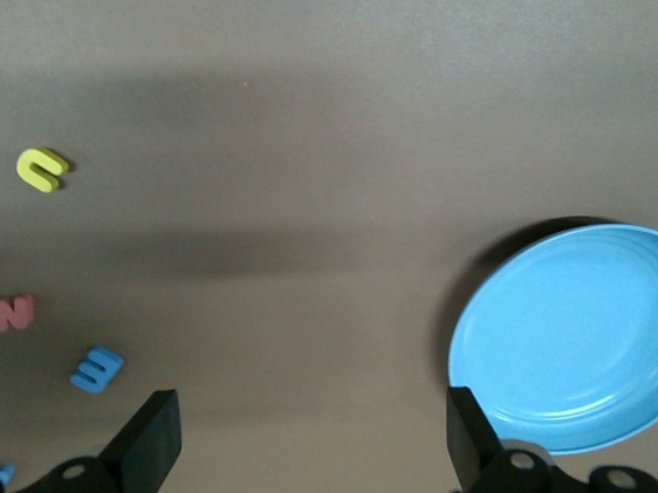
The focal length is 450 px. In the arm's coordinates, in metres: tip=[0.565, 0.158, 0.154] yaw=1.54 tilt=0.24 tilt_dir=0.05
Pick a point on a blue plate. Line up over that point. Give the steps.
Blue plate: at (584, 339)
Going straight down, the gripper lands at: (321, 236)
Offset right in the picture ~ 0.201 m
Offset up in the picture ~ -0.088 m
Picture right, in the arm's axes = (cos(yaw), sin(yaw)) = (cos(1.54), sin(1.54)) = (0.031, 1.000)
Picture up, in the arm's axes = (-sin(yaw), cos(yaw)) = (-1.000, 0.031)
Move = offset right * picture right + offset up * picture up = 0.201 * (0.031, 1.000) + (-0.088) * (-1.000, 0.031) = (0.094, 0.198) m
New position = tip + move = (0.565, 0.158) + (0.094, 0.198) = (0.659, 0.356) m
Distance to move = sqrt(0.094**2 + 0.198**2) = 0.219 m
Lined up to begin with (within 0.02 m)? 0.219 >= 0.02, so no
